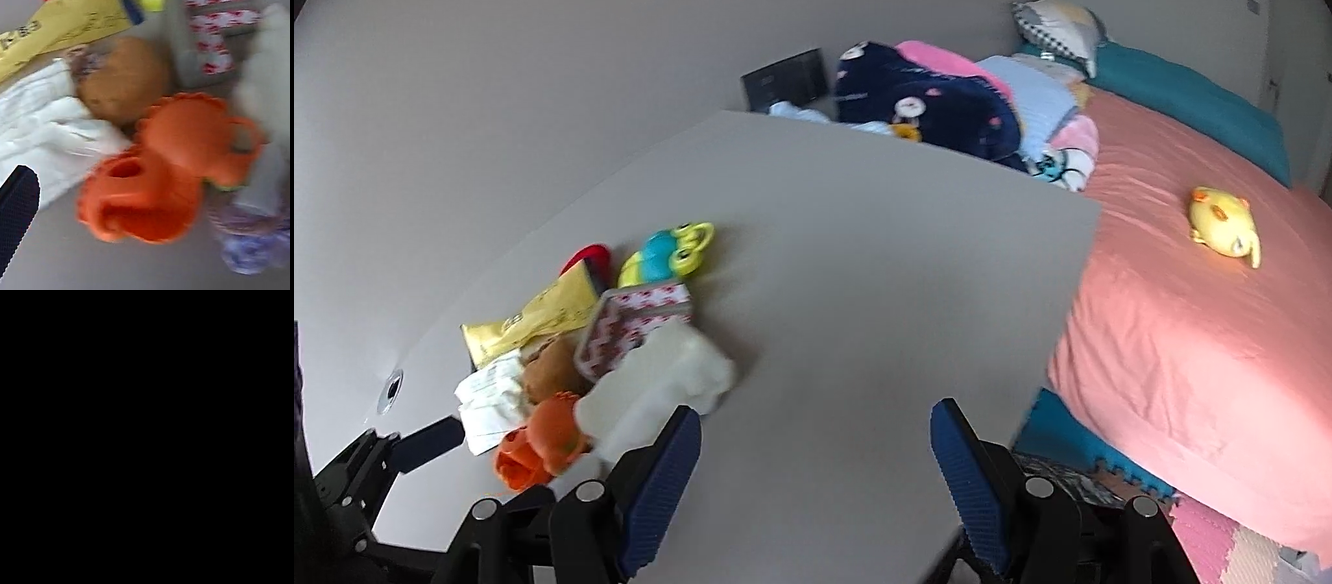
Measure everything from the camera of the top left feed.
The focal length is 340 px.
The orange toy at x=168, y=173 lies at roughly 13.2 centimetres from the camera.
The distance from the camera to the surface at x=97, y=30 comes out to 18.4 centimetres.
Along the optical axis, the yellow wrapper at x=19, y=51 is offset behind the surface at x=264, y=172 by 3.0 centimetres.
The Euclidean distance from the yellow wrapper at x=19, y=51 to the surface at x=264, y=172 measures 13.0 centimetres.
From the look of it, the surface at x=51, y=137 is 14.3 centimetres from the camera.
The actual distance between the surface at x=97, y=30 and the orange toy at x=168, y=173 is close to 9.8 centimetres.
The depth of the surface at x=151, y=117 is 14.6 centimetres.
